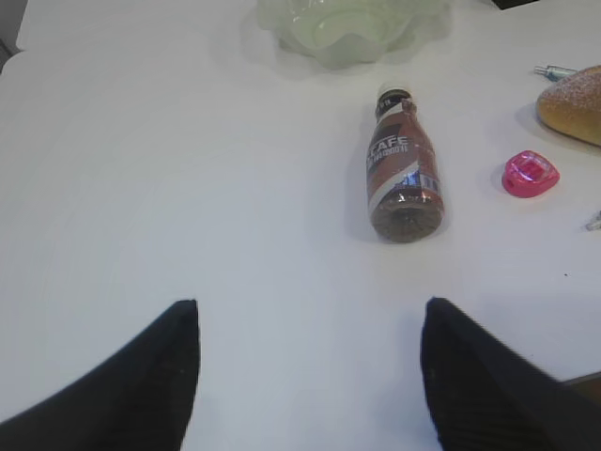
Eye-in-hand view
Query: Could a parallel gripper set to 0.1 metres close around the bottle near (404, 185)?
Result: yes
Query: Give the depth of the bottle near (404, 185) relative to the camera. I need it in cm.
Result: approximately 34.8 centimetres
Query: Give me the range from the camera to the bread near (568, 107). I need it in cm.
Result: approximately 39.6 centimetres
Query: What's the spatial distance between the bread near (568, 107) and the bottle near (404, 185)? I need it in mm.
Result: approximately 171 millimetres
